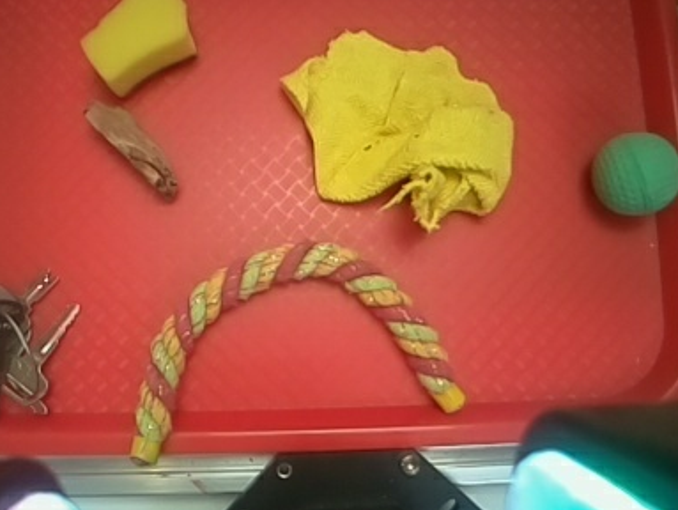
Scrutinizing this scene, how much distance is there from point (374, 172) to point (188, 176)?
90 mm

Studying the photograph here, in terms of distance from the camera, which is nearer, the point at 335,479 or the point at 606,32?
the point at 335,479

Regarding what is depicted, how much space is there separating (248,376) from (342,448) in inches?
2.16

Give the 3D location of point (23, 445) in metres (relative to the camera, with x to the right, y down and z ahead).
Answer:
(-0.146, 0.088, 0.255)

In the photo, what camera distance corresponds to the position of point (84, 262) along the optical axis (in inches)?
10.85

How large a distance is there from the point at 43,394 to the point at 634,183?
293 mm

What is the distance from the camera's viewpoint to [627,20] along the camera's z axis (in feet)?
1.014

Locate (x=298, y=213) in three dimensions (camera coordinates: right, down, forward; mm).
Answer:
(-19, -20, 284)

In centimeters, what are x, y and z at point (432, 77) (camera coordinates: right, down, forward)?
(4.6, -8.7, 29.0)

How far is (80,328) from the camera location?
272 millimetres

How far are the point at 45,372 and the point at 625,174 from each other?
0.287 m

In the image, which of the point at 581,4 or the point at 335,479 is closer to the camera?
the point at 335,479

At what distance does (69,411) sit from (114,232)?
0.089m

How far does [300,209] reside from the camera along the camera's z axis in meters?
0.284

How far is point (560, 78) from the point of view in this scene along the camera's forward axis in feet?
0.989

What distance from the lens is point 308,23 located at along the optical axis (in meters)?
0.297

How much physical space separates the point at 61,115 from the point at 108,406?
145 millimetres

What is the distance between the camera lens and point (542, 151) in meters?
0.295

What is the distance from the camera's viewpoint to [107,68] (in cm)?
26.3

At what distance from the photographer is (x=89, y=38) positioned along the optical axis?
0.864ft
